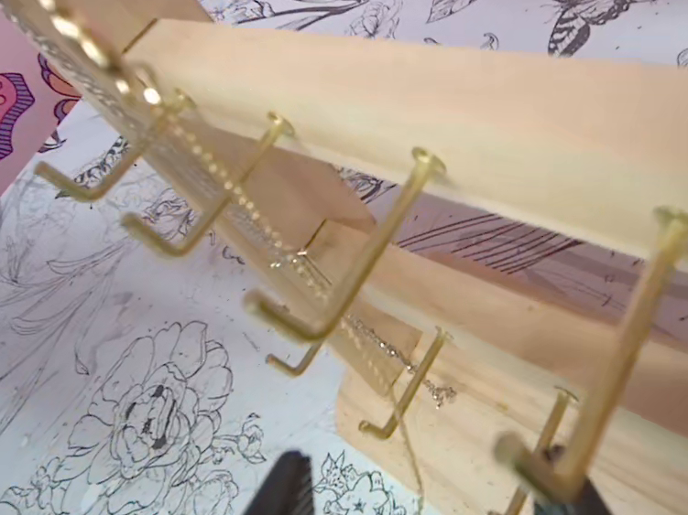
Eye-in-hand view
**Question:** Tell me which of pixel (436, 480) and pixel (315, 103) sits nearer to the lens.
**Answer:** Pixel (315, 103)

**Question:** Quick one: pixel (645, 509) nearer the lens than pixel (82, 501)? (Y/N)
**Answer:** Y

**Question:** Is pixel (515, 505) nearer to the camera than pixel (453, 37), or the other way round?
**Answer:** Pixel (515, 505)

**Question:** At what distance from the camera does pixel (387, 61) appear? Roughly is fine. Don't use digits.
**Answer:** Ten centimetres

